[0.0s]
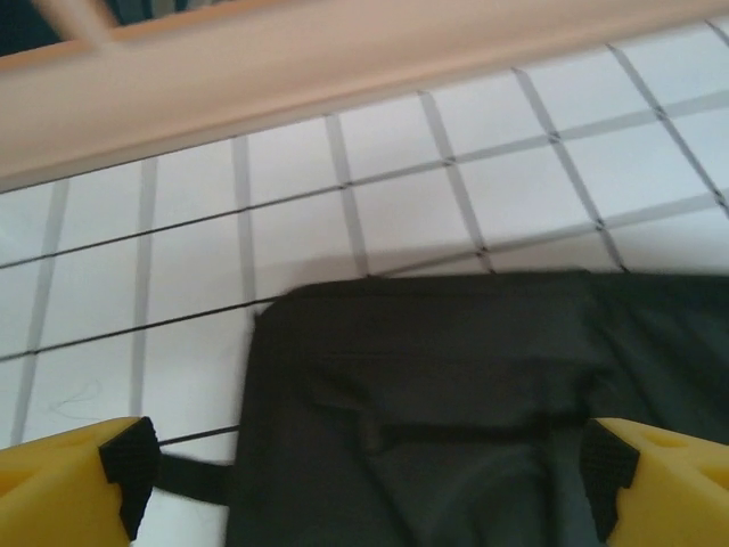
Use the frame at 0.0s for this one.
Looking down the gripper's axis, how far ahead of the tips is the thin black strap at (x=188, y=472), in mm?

159 mm

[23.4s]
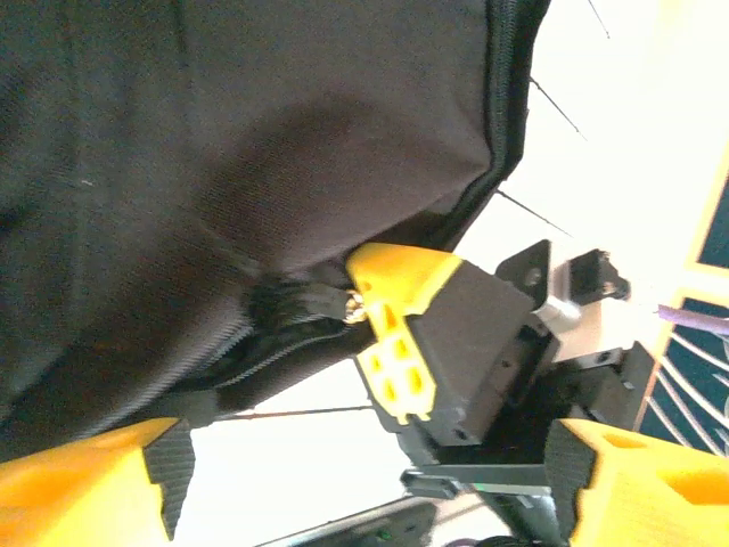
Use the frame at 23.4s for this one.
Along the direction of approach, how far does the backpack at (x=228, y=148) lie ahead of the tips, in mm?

83 mm

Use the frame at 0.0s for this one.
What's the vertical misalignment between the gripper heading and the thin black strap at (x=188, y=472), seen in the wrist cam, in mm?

200 mm down

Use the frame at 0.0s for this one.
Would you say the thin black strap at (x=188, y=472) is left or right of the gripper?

left

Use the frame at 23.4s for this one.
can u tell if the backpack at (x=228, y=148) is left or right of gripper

left

